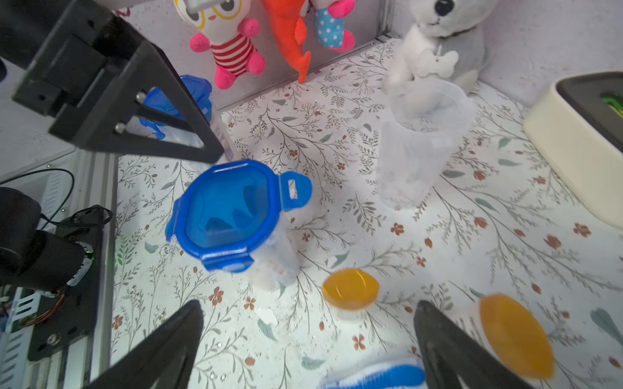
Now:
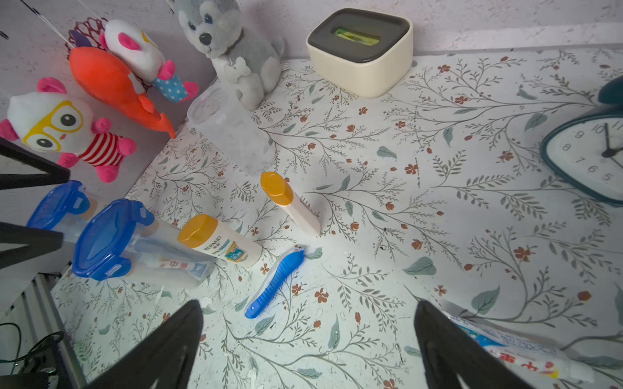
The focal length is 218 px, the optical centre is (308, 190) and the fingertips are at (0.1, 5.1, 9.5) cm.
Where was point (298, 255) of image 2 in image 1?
[419, 373]
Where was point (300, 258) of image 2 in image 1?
[419, 379]
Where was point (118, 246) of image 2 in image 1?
[250, 241]
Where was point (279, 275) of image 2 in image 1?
[383, 378]
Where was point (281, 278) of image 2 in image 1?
[384, 383]
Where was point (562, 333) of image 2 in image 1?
out of view
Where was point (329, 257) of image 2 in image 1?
out of view
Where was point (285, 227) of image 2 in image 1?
[405, 308]
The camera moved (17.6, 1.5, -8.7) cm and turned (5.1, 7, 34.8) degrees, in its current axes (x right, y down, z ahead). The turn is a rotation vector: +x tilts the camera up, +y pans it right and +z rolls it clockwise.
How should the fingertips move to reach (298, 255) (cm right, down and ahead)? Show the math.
In image 1: (419, 373)
Lens distortion: small
Corrected for the turn = (419, 373) rotated by (-5.1, -7, -34.8) degrees = (481, 301)
Parallax in x = 481 - 298 = 183 px
Pixels from centre = 481 - 308 = 173 px
Depth = (focal length * move right - pixels from centre * move ahead) / parallax = (218 * 17.6 - 173 * (-8.7)) / 183 = (3836.8 - (-1505.1)) / 183 = 5341.9 / 183 = 29.2 cm
Right of the camera: about -1.4 cm
Down from the camera: about 8.1 cm
Offset = (right, down, depth) - fingertips = (-1.4, 8.1, 29.2) - (0.1, 5.1, 9.5) = (-1.5, 3.0, 19.7) cm
Between the fingers? no
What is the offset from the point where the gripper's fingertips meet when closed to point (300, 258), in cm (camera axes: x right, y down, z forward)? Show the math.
In image 1: (419, 379)
Lens distortion: small
Corrected for the turn = (419, 379) rotated by (-5.1, -7, -34.8) degrees = (484, 306)
Parallax in x = 484 - 300 = 184 px
Pixels from centre = 484 - 308 = 176 px
Depth = (focal length * move right - pixels from centre * move ahead) / parallax = (218 * 17.6 - 176 * (-8.7)) / 184 = (3836.8 - (-1531.2)) / 184 = 5368 / 184 = 29.2 cm
Right of the camera: about -1.2 cm
Down from the camera: about 8.6 cm
Offset = (right, down, depth) - fingertips = (-1.2, 8.6, 29.2) - (0.1, 5.1, 9.5) = (-1.3, 3.5, 19.7) cm
Between the fingers? no
